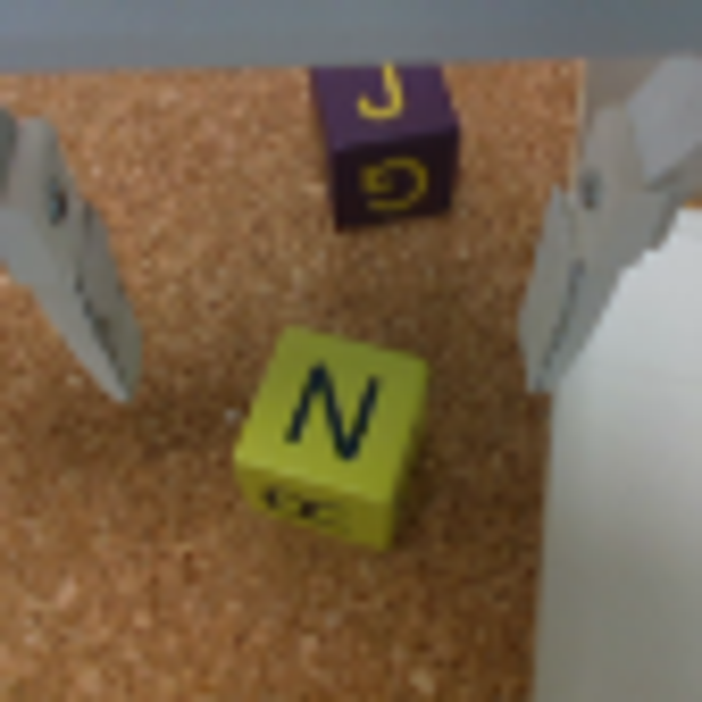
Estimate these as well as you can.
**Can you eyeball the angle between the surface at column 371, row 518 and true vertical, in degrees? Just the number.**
0

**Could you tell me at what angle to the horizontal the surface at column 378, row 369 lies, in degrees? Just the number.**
2

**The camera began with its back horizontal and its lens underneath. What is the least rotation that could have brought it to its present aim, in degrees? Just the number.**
30

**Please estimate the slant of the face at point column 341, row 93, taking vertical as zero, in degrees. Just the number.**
89

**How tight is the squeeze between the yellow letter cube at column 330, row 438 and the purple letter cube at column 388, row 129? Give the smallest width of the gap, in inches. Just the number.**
2.1

